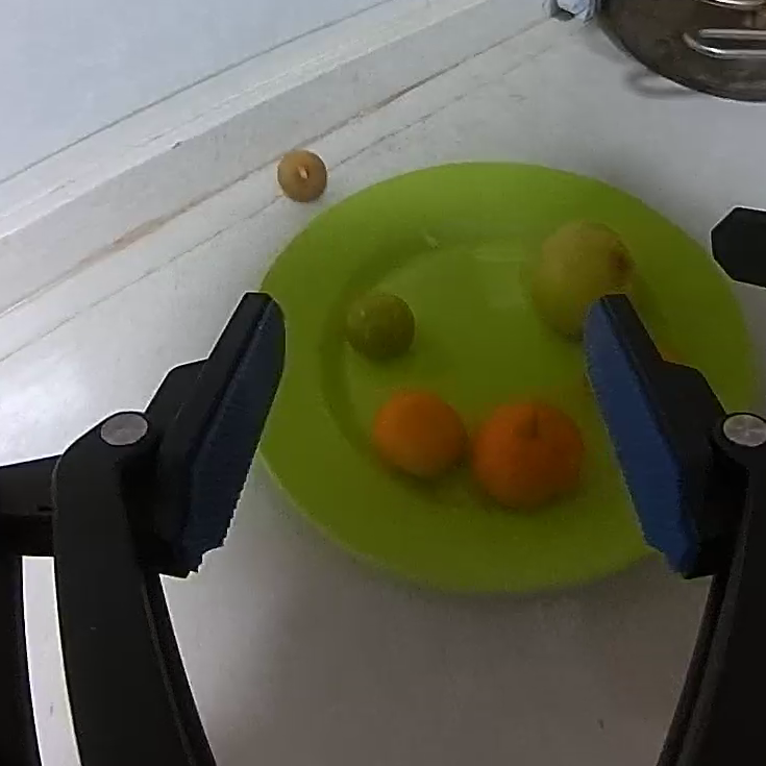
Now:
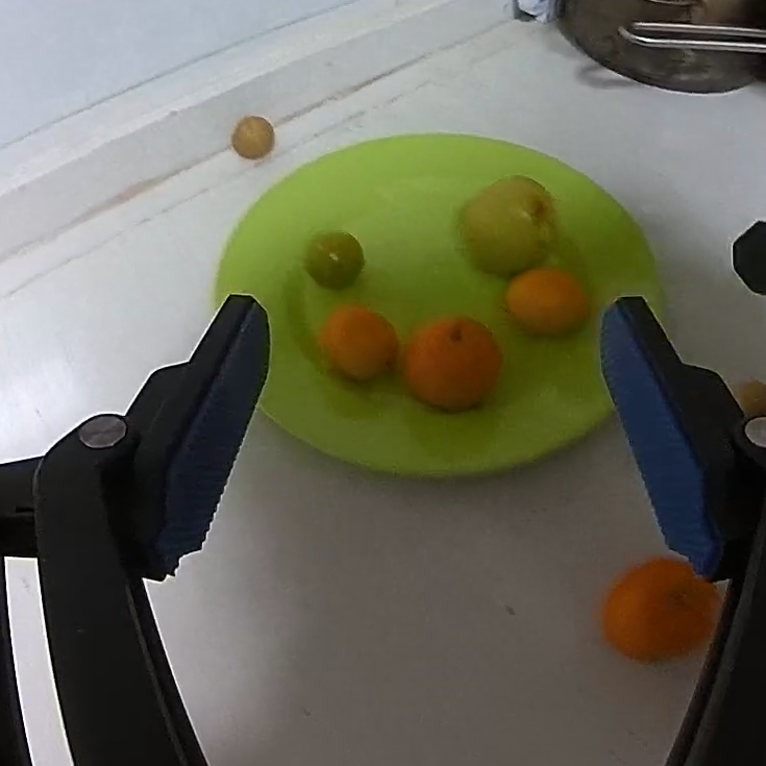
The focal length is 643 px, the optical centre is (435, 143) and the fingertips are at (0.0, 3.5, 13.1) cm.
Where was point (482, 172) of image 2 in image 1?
[540, 208]
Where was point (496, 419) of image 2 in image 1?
[576, 516]
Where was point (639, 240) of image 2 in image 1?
[722, 288]
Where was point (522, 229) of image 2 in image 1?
[601, 287]
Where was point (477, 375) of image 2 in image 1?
[557, 470]
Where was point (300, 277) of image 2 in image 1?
[338, 342]
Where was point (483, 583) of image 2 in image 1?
[566, 698]
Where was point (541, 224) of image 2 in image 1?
[623, 281]
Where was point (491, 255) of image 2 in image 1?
[564, 317]
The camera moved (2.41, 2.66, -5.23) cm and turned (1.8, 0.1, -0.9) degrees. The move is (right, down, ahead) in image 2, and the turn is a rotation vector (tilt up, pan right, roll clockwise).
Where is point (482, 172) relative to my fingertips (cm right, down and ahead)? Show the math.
Match in image 1: (540, 208)
Lens distortion: small
With the camera's turn undone = (540, 208) rotated by (-1.8, -0.1, 0.9) degrees = (538, 230)
Shift in y = 230 - 172 = 58 px
Pixels from centre = 230 - 143 = 87 px
Depth = (focal length × move down - pixels from centre × move ahead) / shift = (643 × 2.66 - 87 × (-5.23)) / 58 = (1710.38 - (-455.01)) / 58 = 2165.39 / 58 = 37.3 cm
Right of the camera = (x - centre x) × depth / focal length = (482 - 435) × 37.3 / 643 = 2.7 cm
Down from the camera = (y - centre y) × depth / focal length = (172 - 143) × 37.3 / 643 = 1.7 cm
Offset = (right, down, depth) - fingertips = (2.7, 1.7, 37.3) - (0.0, 3.5, 13.1) = (2.7, -1.8, 24.2) cm
Between the fingers? no
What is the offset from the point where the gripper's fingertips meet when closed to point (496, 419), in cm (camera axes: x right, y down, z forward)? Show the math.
Match in image 1: (576, 516)
Lens distortion: too large to triangulate
Estimated depth ≈ 24.8 cm
Right of the camera ≈ 2.5 cm
Down from the camera ≈ 11.4 cm
Offset = (right, down, depth) - fingertips = (2.5, 11.4, 24.8) - (0.0, 3.5, 13.1) = (2.5, 7.9, 11.7) cm
Between the fingers? no
